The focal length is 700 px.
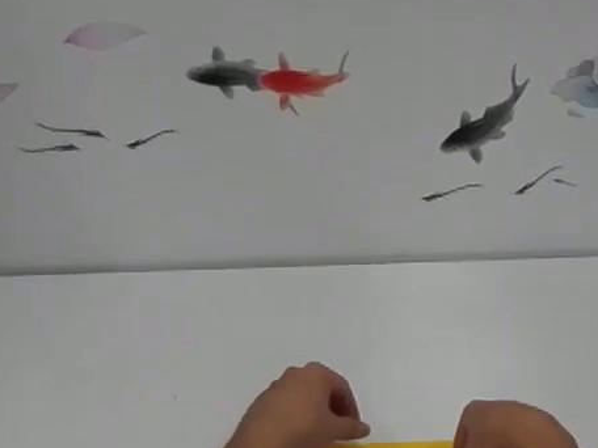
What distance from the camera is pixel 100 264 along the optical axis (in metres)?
0.984

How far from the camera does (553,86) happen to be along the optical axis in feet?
2.738

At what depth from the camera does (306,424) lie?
0.573 meters

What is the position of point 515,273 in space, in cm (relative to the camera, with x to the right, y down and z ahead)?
(29.6, 6.7, 93.0)

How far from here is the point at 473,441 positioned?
591mm

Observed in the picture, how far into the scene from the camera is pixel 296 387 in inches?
23.87

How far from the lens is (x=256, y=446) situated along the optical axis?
54.4cm

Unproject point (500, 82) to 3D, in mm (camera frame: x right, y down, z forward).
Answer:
(247, -174, 834)

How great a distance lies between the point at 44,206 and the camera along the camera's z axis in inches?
36.93

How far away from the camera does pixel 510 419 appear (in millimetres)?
551

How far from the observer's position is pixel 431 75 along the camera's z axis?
0.828 metres
